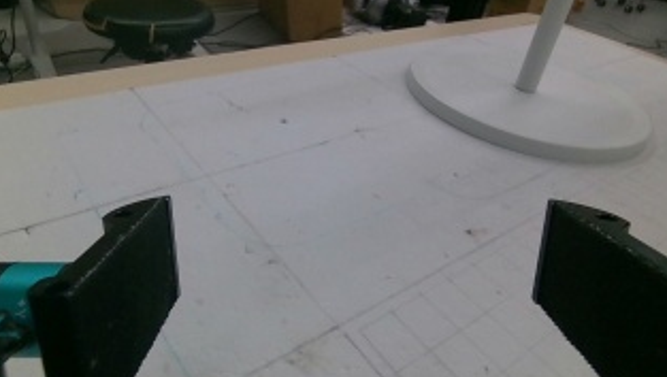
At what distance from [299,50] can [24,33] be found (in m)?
2.058

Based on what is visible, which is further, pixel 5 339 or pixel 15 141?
pixel 15 141

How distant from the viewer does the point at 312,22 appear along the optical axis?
2.419 meters

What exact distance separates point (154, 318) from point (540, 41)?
405 millimetres

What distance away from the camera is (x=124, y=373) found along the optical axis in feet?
0.256

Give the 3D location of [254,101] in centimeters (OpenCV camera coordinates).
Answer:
(-6.5, -7.1, 37.8)

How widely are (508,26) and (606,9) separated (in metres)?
4.055

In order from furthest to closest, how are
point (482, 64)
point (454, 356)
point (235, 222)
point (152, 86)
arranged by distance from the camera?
point (482, 64)
point (152, 86)
point (235, 222)
point (454, 356)

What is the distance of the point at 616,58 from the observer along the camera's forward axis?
2.089 feet

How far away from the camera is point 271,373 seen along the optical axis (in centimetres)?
17.8

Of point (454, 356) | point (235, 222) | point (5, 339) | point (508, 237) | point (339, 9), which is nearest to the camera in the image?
point (5, 339)

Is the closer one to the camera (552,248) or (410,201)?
(552,248)

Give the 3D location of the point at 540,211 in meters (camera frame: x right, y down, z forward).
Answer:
(0.132, 0.015, 0.302)

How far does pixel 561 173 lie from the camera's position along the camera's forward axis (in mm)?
348

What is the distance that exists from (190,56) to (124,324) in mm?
1184

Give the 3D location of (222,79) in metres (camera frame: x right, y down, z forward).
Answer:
(-0.098, -0.095, 0.403)

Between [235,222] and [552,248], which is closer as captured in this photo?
[552,248]

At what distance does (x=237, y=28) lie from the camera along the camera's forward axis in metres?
2.518

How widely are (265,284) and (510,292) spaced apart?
12.3cm

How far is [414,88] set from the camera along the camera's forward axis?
42.5 centimetres

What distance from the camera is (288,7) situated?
2319 millimetres

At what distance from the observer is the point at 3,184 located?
0.249m

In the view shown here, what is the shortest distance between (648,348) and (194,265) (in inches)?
7.39
